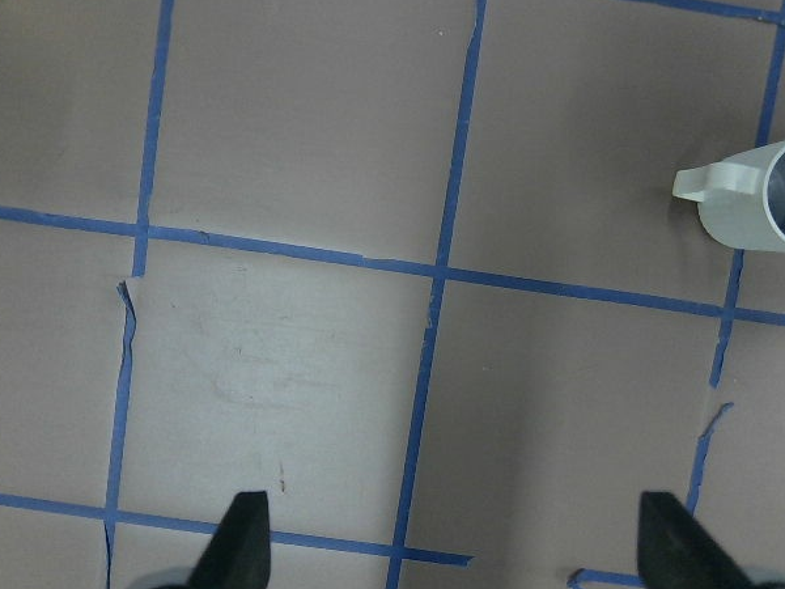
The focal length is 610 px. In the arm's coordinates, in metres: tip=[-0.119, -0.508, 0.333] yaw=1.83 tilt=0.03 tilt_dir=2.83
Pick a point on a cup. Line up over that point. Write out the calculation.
Cup: at (755, 195)
Where the gripper would land: (410, 328)
Offset right in the image ≈ 0.227 m
Offset up in the image ≈ 0.098 m
Image right, in the arm's axes = (cos(yaw), sin(yaw)) = (cos(1.83), sin(1.83)) = (-0.256, 0.967)
Image up, in the arm's axes = (-sin(yaw), cos(yaw)) = (-0.967, -0.256)
Move = offset right · image right + offset up · image up = 0.227 · (-0.256, 0.967) + 0.098 · (-0.967, -0.256) = (-0.153, 0.194) m
New position = tip + move = (-0.119, -0.508) + (-0.153, 0.194) = (-0.272, -0.314) m
Distance to move = √((-0.153)² + 0.194²) = 0.247 m
Lined up to begin with (within 0.02 m)? 0.247 ≥ 0.02, so no
